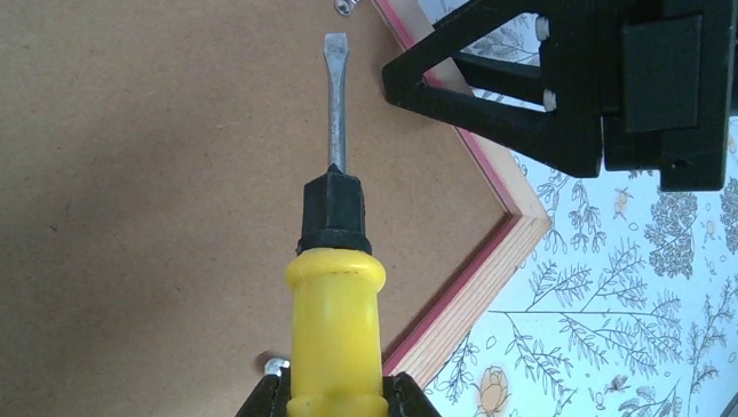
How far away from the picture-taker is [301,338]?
8.3 centimetres

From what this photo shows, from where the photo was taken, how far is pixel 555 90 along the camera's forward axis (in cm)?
15.0

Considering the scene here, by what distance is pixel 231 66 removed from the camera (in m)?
0.16

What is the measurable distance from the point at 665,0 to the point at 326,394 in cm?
11.4

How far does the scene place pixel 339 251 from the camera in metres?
0.09

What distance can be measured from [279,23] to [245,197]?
6.5cm

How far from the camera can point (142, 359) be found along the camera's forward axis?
131 mm

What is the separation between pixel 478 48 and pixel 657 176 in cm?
15.2

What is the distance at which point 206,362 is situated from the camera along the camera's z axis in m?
0.14

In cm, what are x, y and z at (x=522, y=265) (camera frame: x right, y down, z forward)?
(7.2, 2.7, 24.0)

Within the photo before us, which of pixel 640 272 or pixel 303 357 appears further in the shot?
pixel 640 272

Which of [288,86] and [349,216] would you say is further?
[288,86]

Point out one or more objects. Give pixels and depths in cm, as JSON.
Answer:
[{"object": "yellow-handled screwdriver", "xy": [335, 293], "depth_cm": 8.5}]

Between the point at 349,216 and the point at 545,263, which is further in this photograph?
the point at 545,263

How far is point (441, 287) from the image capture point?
198mm

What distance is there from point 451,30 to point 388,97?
3.9 centimetres

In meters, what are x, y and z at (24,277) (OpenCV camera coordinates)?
(-0.088, 0.018, 0.119)

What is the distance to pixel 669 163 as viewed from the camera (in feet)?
0.44
